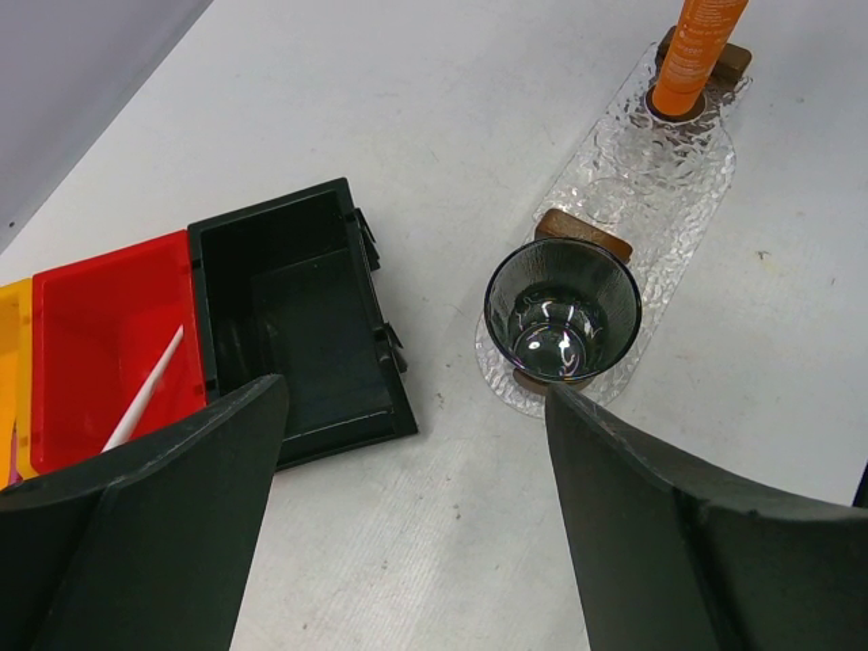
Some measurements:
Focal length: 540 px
How far laterally do the gripper fingers have to travel to be aligned with the orange toothpaste tube near (707,23), in m? A rough figure will do. Answer: Right: 0.16 metres.
Along the gripper's pointing direction, would the orange toothpaste tube near (707,23) lie beyond a 0.41 metres advance? (Y/N) Answer: N.
